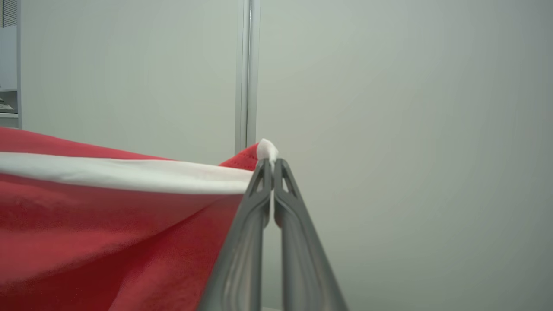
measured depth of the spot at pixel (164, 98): 0.74 m
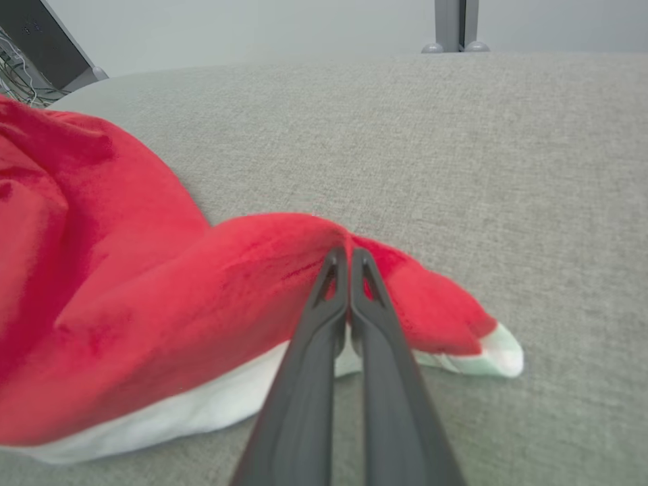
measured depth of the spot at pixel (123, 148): 0.20 m
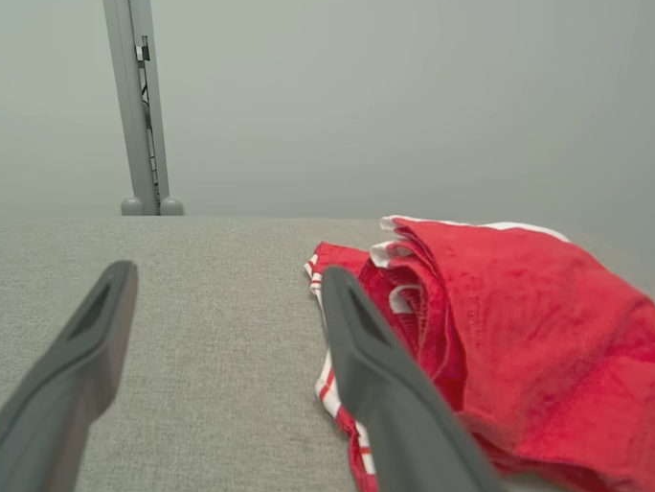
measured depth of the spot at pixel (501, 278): 0.25 m
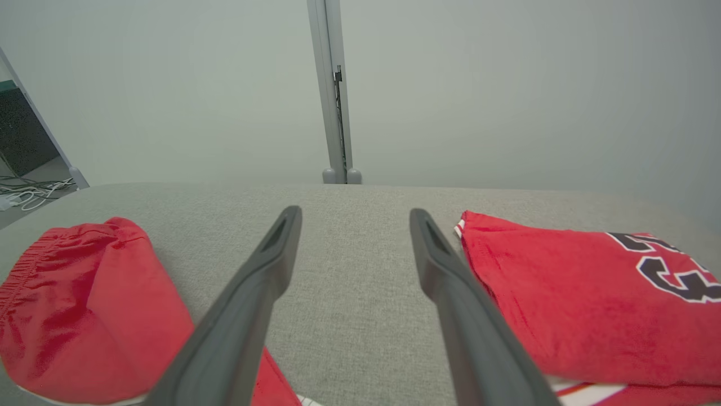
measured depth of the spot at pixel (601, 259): 0.23 m
